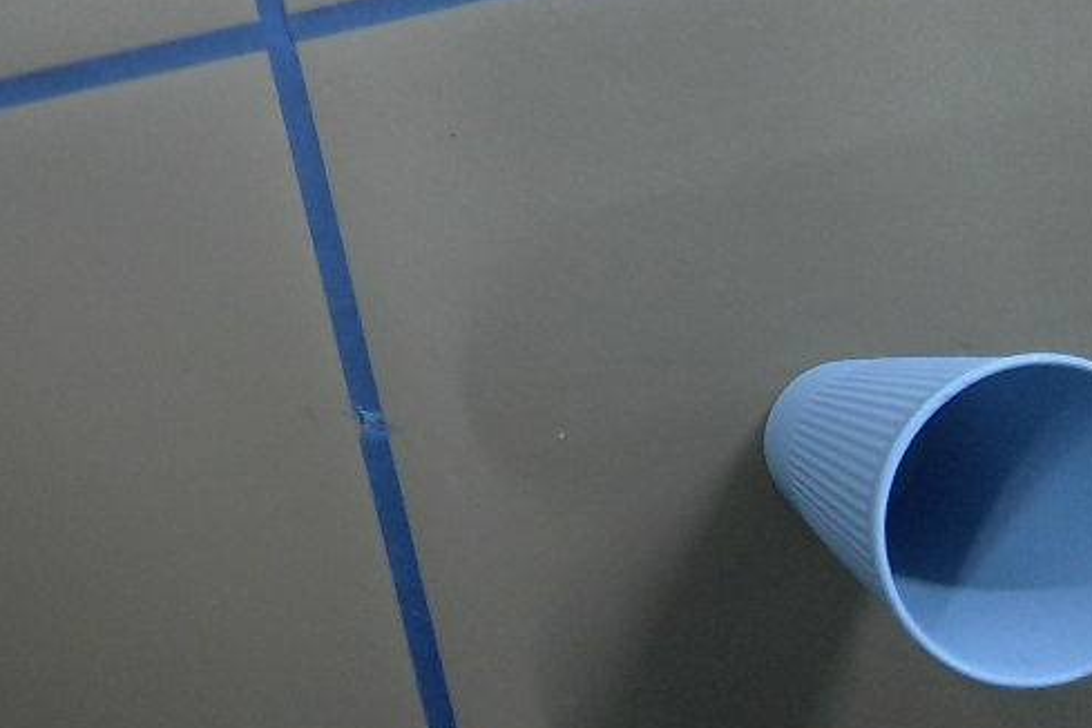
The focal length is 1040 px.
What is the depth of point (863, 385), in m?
0.302
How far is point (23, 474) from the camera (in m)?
0.344
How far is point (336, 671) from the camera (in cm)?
35.3
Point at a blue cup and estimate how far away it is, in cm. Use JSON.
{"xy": [974, 554], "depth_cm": 31.4}
